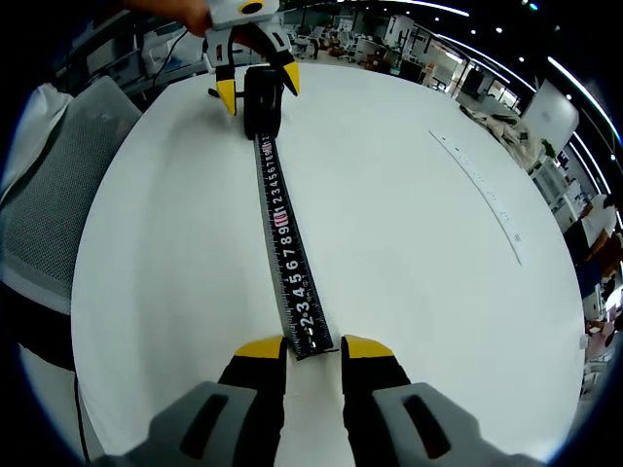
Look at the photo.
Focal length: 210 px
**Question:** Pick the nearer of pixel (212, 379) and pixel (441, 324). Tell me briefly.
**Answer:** Out of pixel (212, 379) and pixel (441, 324), closest to the camera is pixel (212, 379).

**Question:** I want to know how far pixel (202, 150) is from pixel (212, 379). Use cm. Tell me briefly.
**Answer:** A string stretched from pixel (202, 150) to pixel (212, 379) would measure 23.9 cm.

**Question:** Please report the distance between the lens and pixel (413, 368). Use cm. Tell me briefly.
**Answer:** In camera coordinates, pixel (413, 368) has a depth of 12.3 cm.

